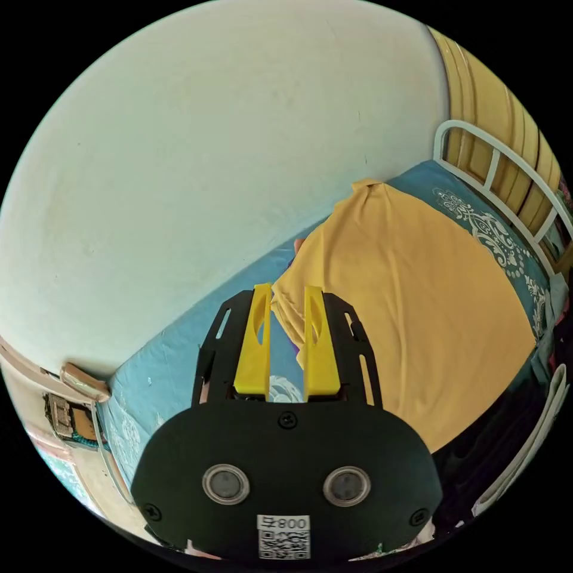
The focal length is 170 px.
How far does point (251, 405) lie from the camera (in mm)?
48

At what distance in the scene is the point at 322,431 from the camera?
0.041 meters

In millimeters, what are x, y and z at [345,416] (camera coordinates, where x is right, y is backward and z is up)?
(20, -45, -41)

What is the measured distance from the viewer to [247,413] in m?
0.046

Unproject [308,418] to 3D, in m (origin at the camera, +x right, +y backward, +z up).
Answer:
(0.007, -0.045, -0.041)

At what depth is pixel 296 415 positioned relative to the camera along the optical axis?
46 millimetres

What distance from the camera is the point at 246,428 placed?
42 millimetres

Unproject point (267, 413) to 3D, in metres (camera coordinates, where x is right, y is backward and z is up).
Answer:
(-0.007, -0.046, -0.040)

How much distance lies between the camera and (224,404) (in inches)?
1.88

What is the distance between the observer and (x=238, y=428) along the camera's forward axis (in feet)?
0.136

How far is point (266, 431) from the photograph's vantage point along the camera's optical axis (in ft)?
0.136

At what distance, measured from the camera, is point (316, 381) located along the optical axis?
0.204 feet
